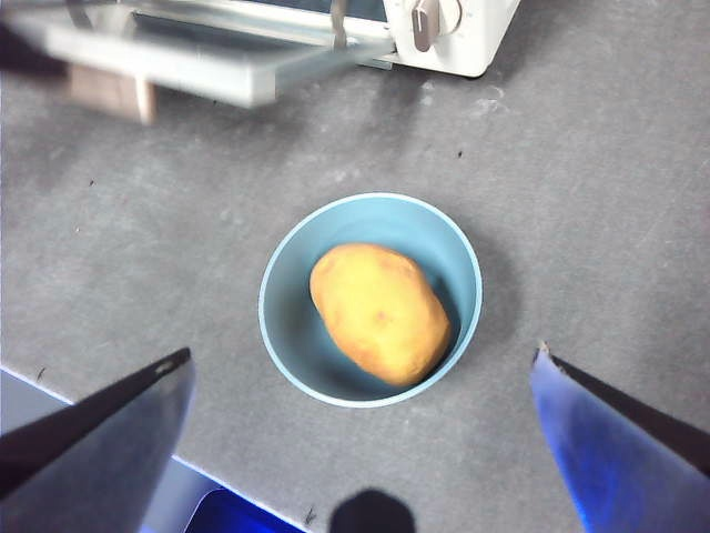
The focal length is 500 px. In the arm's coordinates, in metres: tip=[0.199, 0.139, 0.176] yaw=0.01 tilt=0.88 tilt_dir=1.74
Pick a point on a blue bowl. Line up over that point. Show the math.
Blue bowl: pixel (401, 222)
Where the gripper would land: (417, 453)
Offset right in the picture ≈ -0.002 m
Offset up in the picture ≈ 0.127 m
Picture right, in the arm's axes = (cos(yaw), sin(yaw)) = (cos(0.01), sin(0.01)) = (1.000, 0.010)
Picture up, in the arm's axes = (-sin(yaw), cos(yaw)) = (-0.010, 1.000)
Move = offset right · picture right + offset up · picture up = -0.002 · (1.000, 0.010) + 0.127 · (-0.010, 1.000) = (-0.003, 0.127) m
Goal = tip + move = (0.199, 0.139) + (-0.003, 0.127) = (0.196, 0.266) m
Distance to move = √((-0.003)² + 0.127²) = 0.127 m
Lined up already (within 0.02 m)? 0.127 ≥ 0.02, so no
